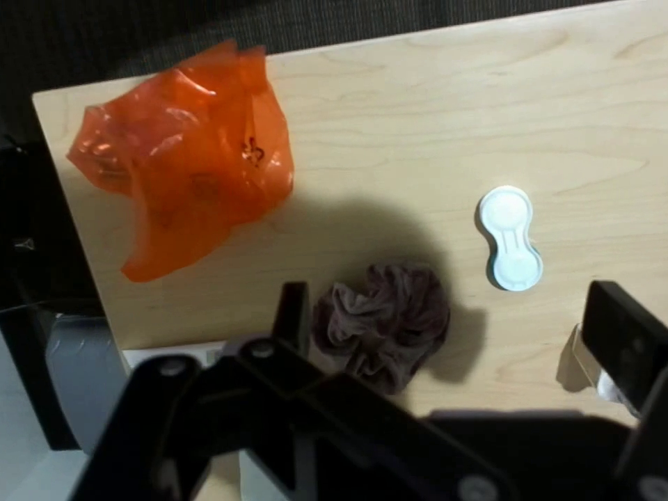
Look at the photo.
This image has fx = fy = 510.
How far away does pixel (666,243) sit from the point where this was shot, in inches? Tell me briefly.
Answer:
The camera sees pixel (666,243) at a depth of 12.1 in.
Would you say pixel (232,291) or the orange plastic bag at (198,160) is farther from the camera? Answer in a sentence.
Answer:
Given pixel (232,291) and the orange plastic bag at (198,160), the farther one from the lens is pixel (232,291).
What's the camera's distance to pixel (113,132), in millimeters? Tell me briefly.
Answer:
In camera coordinates, pixel (113,132) has a depth of 308 mm.
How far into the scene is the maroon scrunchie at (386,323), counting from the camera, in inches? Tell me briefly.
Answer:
The depth of the maroon scrunchie at (386,323) is 12.2 in.
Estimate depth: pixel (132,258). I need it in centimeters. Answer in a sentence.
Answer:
In this image, the depth of pixel (132,258) is roughly 29.5 cm.
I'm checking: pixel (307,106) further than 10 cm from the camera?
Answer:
yes
